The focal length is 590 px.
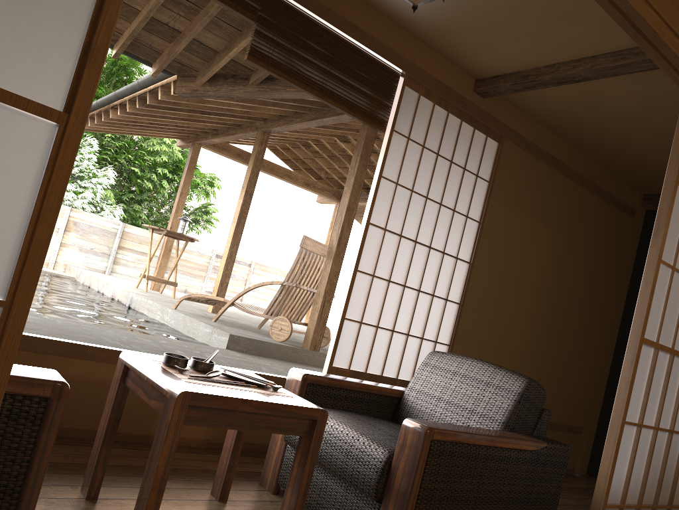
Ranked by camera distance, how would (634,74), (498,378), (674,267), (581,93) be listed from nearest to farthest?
1. (674,267)
2. (498,378)
3. (634,74)
4. (581,93)

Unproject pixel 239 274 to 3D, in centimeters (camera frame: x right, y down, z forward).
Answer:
(-165, 13, 973)

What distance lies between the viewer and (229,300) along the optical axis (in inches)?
189

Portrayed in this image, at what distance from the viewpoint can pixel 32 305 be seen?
3843mm

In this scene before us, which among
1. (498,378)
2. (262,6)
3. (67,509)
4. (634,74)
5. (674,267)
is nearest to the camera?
(67,509)

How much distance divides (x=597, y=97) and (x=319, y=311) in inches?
94.6

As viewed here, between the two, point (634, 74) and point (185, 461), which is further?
point (634, 74)

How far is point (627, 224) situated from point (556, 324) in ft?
4.13

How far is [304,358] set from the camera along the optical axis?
14.6 feet

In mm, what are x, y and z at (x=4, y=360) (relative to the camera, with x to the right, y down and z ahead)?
(-504, 141, 885)

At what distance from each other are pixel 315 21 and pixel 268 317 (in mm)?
2285

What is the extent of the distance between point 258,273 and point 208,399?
8.33 meters

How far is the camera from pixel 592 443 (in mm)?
5171

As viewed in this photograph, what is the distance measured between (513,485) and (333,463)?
70 centimetres

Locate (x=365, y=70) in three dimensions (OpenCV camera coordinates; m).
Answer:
(0.15, -1.13, 3.37)

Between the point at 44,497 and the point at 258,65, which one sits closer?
the point at 44,497

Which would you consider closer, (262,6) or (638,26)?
(638,26)

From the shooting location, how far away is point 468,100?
379 cm

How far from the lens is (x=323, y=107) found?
16.7 feet

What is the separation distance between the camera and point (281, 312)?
4806 mm

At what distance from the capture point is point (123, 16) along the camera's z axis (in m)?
3.86

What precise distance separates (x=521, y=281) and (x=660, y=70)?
67.3 inches

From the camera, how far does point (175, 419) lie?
5.34 feet
